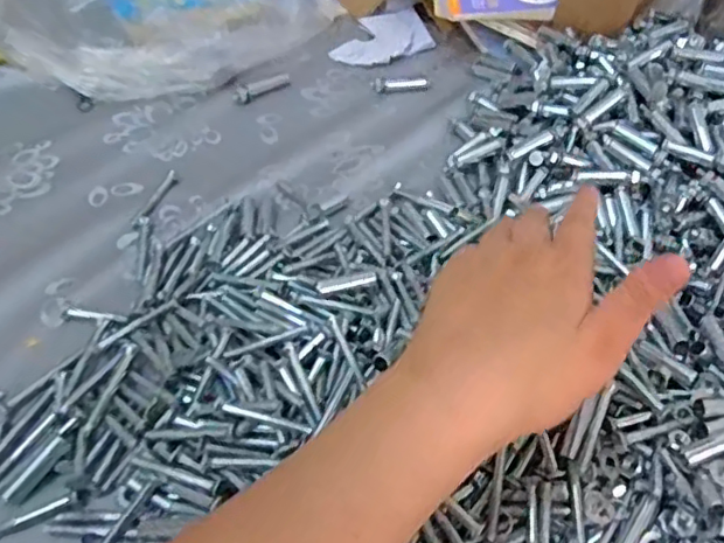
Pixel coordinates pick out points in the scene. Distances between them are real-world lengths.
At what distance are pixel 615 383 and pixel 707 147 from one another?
0.744ft

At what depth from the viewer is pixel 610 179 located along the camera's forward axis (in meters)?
0.50

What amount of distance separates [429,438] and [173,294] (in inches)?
11.22

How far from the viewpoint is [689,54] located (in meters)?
0.52

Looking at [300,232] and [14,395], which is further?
[300,232]

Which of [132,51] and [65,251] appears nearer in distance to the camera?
[65,251]

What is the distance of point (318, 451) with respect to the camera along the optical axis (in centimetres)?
28.5

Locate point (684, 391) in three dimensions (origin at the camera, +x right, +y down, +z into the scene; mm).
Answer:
(189, 71, 386)

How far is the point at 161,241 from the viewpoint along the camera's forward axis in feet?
1.76

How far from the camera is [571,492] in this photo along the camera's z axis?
363 millimetres

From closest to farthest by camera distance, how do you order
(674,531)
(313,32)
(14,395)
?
(674,531), (14,395), (313,32)

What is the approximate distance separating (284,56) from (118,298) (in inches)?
11.25

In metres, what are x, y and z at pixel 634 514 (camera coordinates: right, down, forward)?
(0.143, 0.127, 0.354)

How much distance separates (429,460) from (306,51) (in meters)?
0.51

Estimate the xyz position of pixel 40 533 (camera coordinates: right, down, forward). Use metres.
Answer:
(-0.163, 0.135, 0.414)

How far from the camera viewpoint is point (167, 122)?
0.63 metres

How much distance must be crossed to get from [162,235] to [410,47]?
12.12 inches

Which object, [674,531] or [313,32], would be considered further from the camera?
[313,32]

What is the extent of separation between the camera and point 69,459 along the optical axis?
43.3cm

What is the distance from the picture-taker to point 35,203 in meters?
0.57

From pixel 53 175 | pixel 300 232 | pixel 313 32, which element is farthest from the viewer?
pixel 313 32

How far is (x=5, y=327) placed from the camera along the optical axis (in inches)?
19.60

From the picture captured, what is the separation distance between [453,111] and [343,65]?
12.9 cm
